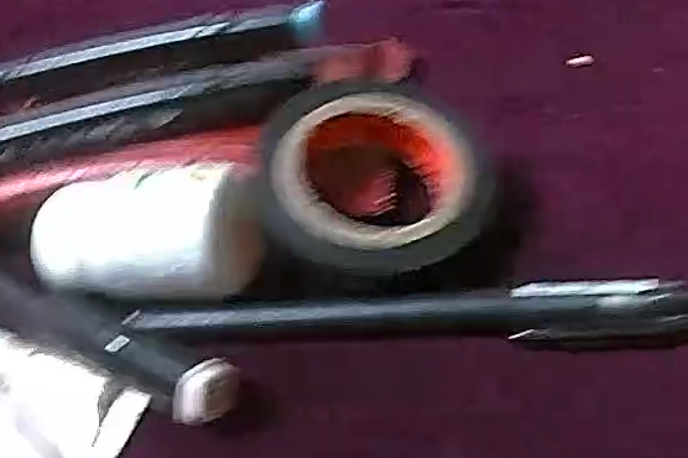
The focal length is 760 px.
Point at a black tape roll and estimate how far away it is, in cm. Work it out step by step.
Location: (375, 180)
Endpoints: (260, 180), (498, 180)
Apparent span = 498 − 260 = 238 px
Physical span ≈ 5.9 cm
Depth = focal length × physical span / apparent span = 760 × 5.9 / 238 = 18.8 cm
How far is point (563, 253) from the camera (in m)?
0.190
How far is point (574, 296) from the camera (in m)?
0.169
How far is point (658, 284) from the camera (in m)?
0.170
